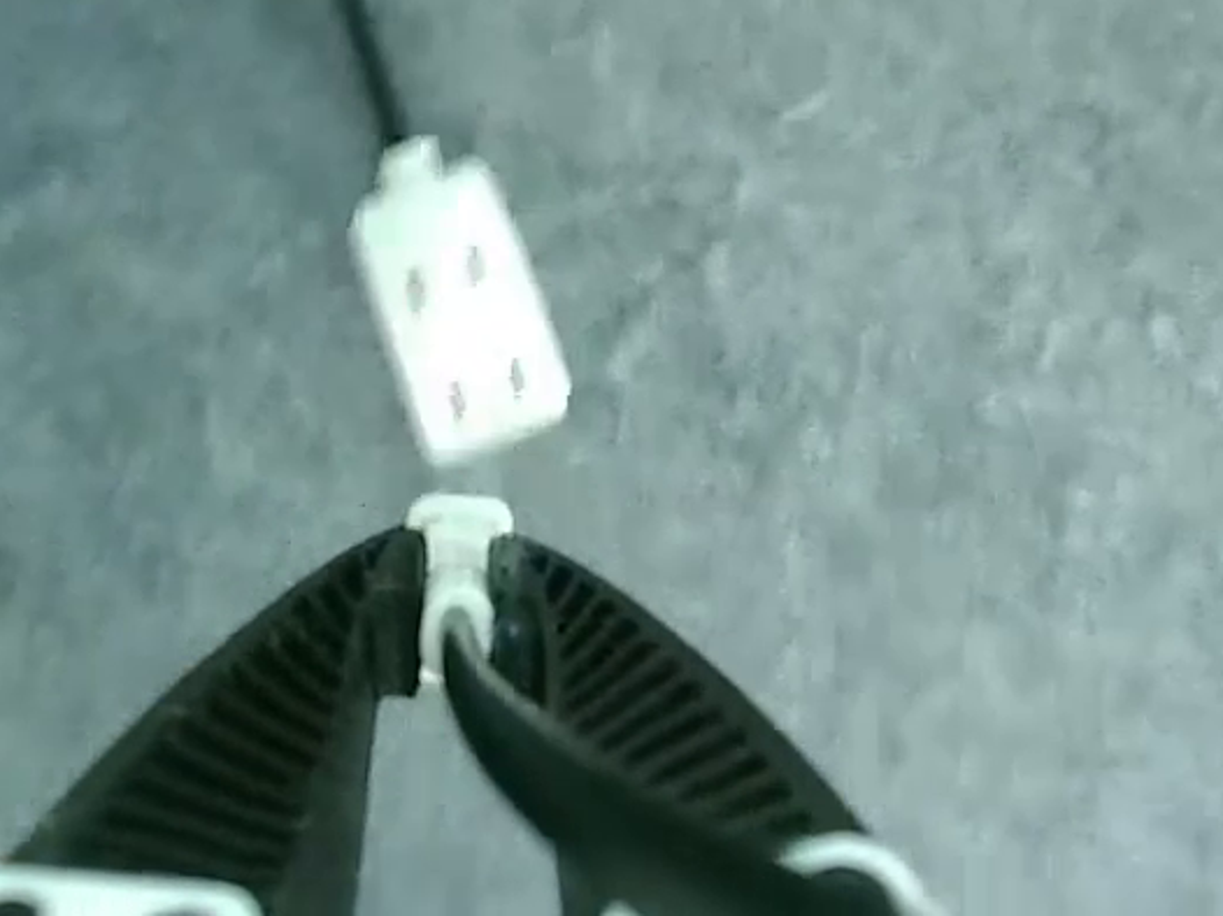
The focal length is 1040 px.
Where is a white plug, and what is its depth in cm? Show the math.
Pixel: (438, 247)
Edges: (403, 143), (506, 444)
Apparent size = √((506 − 403)² + (444 − 143)²) = 318 px
Physical size ≈ 6.2 cm
Depth = focal length × physical size ÷ apparent size = 1040 × 6.2 ÷ 318 = 20.3 cm
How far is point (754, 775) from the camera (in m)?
0.086
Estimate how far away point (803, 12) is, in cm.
21.2
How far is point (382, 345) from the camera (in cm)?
21.6
